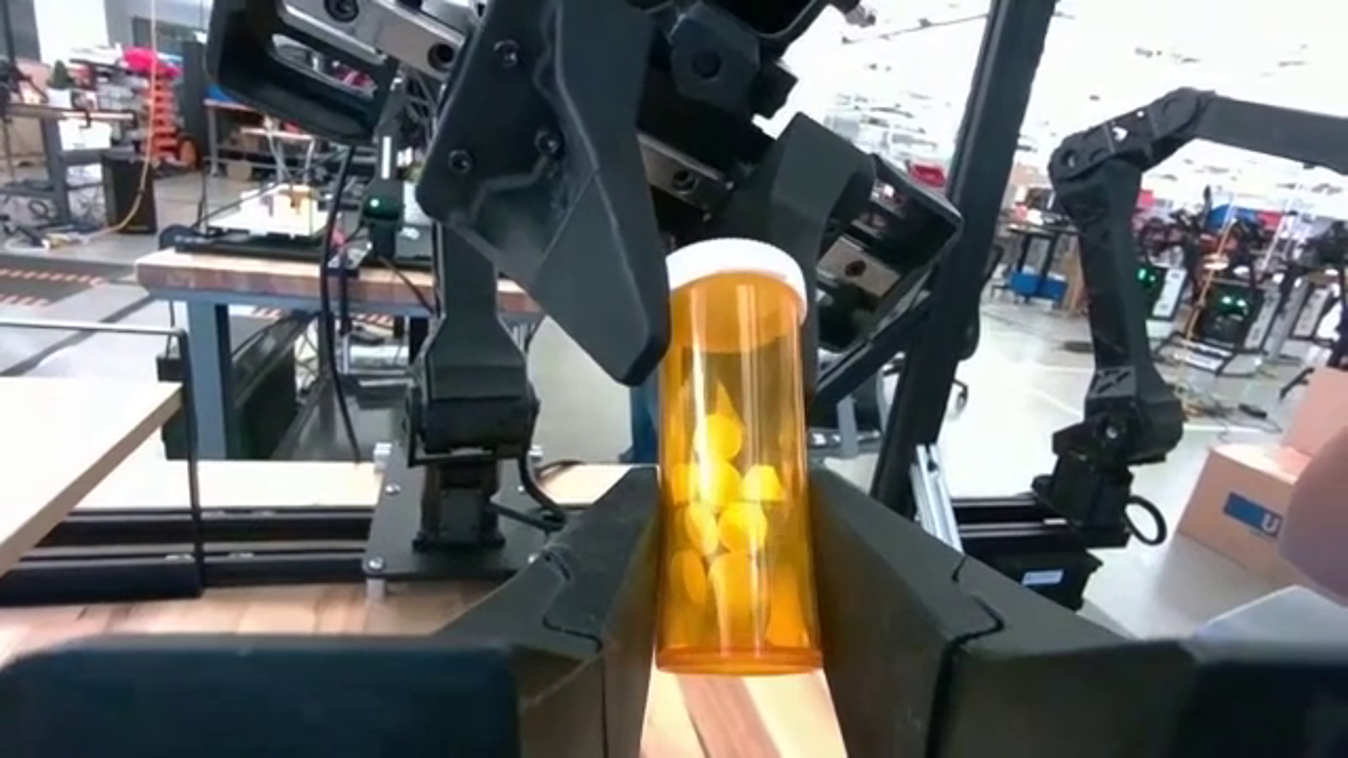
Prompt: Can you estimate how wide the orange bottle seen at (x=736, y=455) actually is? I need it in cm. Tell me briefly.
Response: The orange bottle seen at (x=736, y=455): about 2.2 centimetres.

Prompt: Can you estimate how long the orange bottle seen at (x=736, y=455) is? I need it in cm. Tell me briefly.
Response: Best guess, 6.1 centimetres.

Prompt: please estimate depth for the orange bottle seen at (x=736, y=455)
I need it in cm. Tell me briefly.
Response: Depth: 9.9 centimetres.

